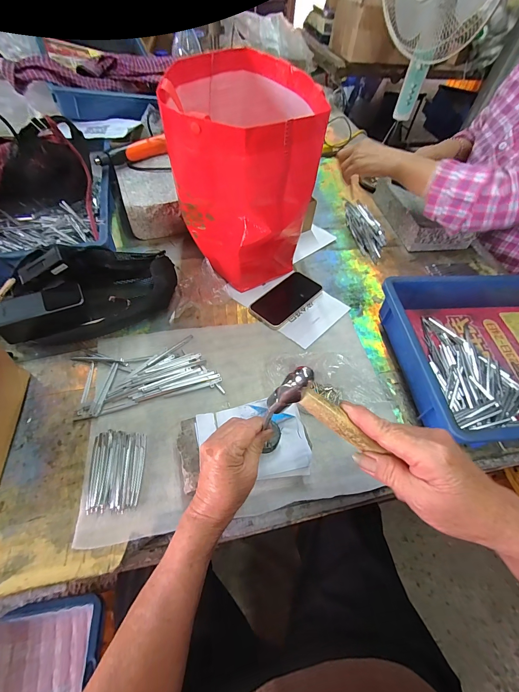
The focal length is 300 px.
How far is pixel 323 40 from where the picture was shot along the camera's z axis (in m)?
1.25

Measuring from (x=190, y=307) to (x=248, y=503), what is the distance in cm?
33.6

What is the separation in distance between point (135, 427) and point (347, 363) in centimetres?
32.5

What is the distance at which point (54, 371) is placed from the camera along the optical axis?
47.3 centimetres

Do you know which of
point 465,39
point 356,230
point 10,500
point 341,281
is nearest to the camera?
point 10,500

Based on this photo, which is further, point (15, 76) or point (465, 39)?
point (465, 39)

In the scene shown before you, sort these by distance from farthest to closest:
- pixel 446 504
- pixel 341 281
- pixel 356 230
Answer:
pixel 356 230 > pixel 341 281 > pixel 446 504

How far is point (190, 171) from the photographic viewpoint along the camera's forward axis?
434mm

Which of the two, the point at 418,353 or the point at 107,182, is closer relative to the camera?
the point at 418,353

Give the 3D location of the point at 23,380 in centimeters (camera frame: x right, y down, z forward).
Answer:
(-34.2, 5.0, 44.0)

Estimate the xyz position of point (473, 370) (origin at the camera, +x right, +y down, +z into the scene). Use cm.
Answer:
(34.1, 4.0, 48.3)

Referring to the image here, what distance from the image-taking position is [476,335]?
21.73 inches

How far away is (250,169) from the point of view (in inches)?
15.74

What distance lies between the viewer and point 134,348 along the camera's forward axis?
0.50 metres

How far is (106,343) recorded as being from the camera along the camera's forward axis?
50.1 centimetres

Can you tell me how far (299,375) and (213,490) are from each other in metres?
0.15

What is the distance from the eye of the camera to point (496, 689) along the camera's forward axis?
653 mm

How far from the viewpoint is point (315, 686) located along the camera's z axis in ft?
0.98

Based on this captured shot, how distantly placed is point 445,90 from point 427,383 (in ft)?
6.93

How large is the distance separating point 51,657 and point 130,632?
1.358ft

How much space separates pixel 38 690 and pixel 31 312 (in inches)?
22.34

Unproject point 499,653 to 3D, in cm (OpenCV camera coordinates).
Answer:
(54.7, 70.1, 69.1)

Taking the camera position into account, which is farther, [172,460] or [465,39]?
[465,39]
